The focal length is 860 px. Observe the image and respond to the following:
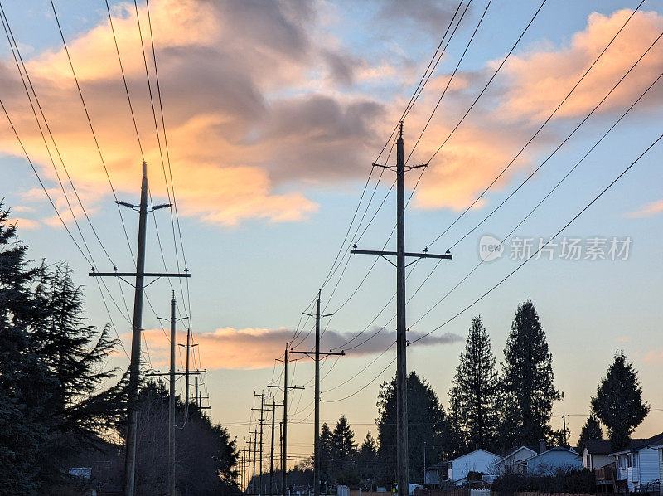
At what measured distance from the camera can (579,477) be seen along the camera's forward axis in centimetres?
6694

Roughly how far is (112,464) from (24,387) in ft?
132

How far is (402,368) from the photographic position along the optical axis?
2633cm

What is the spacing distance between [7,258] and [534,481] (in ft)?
152

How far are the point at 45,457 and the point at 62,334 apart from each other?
17.1ft

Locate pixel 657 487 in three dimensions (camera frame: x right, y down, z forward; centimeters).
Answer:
(2188, 1604, 5803)

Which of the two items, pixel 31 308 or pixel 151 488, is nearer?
pixel 31 308

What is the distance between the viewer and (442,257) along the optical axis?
29.1 meters

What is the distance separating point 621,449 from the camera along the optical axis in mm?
71750

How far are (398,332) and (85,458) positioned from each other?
2714 cm

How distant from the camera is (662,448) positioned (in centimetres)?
6338

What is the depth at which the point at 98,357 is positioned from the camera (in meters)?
37.9

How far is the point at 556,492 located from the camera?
56969mm

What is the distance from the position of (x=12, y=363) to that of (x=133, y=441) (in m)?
5.10

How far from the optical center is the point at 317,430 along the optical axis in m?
51.6

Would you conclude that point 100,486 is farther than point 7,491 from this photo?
Yes

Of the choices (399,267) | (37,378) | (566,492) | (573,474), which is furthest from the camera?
(573,474)

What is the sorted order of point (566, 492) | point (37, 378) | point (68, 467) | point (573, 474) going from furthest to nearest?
point (573, 474) > point (566, 492) > point (68, 467) > point (37, 378)

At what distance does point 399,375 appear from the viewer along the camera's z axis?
85.9 ft

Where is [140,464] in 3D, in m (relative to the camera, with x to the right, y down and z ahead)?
(-14.18, 16.08, 64.19)

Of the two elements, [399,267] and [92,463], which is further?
[92,463]

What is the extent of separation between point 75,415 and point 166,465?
115 ft

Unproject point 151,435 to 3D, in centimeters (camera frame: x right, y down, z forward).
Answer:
(-1560, 1625, 7488)
